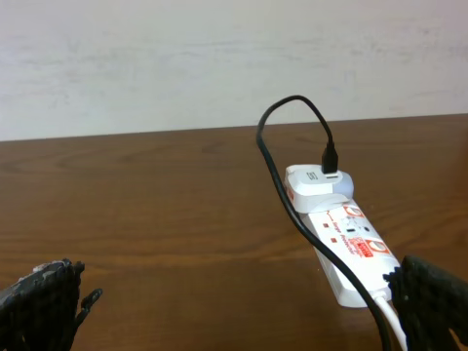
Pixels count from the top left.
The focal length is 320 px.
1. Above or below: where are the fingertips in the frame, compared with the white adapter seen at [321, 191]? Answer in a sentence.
The fingertips appear below the white adapter seen at [321, 191] in the frame.
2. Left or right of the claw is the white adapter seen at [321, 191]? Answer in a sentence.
To bring the tool in line with the white adapter seen at [321, 191], nudge it right.
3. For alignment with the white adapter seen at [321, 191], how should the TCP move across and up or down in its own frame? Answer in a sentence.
It's 9.5 centimeters right and 8.6 centimeters down in the gripper's frame.
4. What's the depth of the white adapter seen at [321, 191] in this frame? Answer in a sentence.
The camera's distance to the white adapter seen at [321, 191] comes out to 33.7 centimeters.
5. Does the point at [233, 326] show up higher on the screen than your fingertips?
No.
